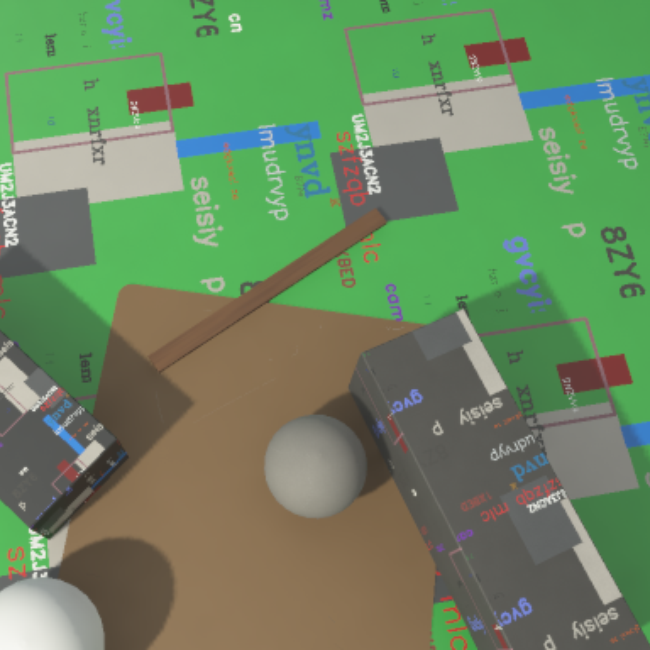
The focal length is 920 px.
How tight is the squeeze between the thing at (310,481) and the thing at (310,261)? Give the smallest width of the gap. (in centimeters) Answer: About 7.8 centimetres.
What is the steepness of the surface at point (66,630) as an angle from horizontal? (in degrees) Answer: About 39 degrees.
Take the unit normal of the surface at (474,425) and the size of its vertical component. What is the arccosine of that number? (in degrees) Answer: About 0 degrees.
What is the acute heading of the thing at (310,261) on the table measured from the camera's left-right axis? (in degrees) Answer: About 37 degrees.
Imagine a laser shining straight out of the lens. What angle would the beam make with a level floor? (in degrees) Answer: About 70 degrees.
